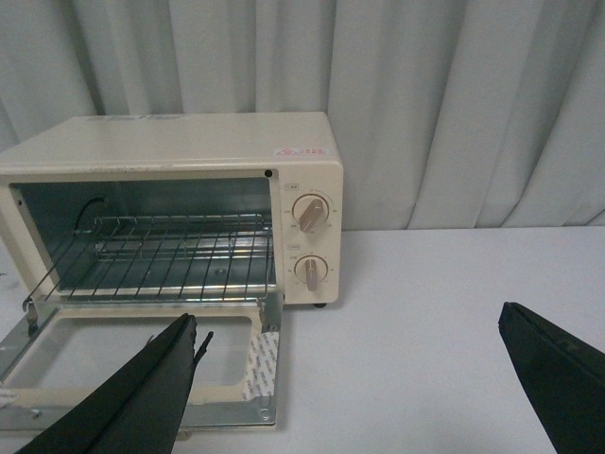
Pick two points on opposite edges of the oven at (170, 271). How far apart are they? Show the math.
Real size: about 34.6 cm
Edge pixels: (18, 272), (338, 270)
Apparent size = sqrt((338 - 18)^2 + (272 - 270)^2) = 320 px
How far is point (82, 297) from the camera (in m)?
0.434
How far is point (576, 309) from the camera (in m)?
0.480
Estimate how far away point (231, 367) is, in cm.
40.3
